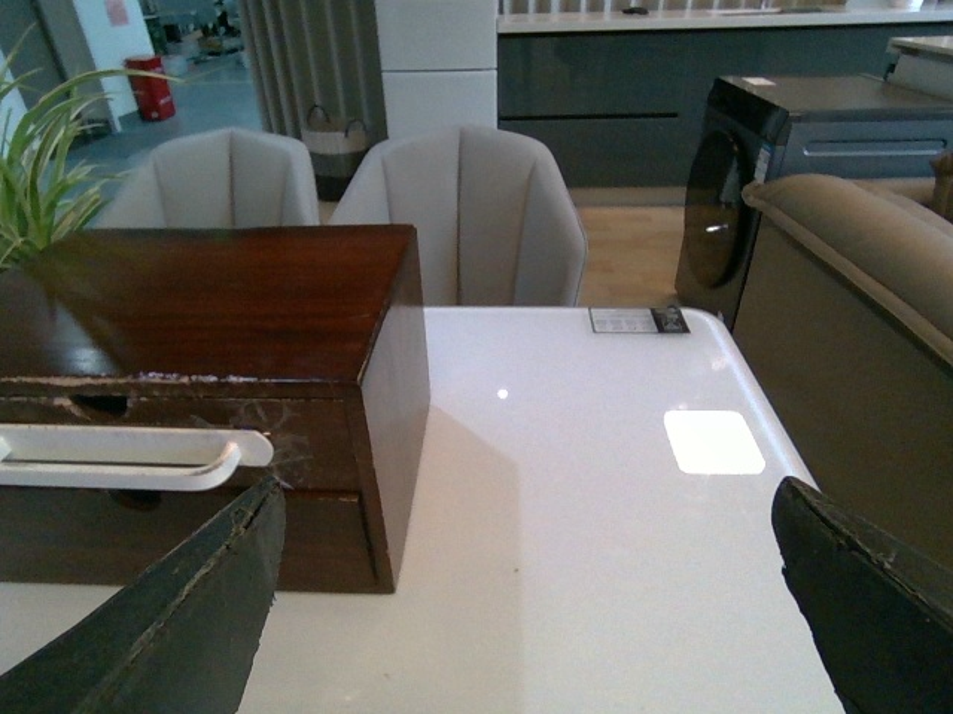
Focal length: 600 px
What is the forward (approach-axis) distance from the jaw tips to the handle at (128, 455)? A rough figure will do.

Around 22 centimetres

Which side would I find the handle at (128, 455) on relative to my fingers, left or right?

Left

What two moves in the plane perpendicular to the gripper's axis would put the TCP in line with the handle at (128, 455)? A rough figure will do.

23 centimetres left, then 17 centimetres down

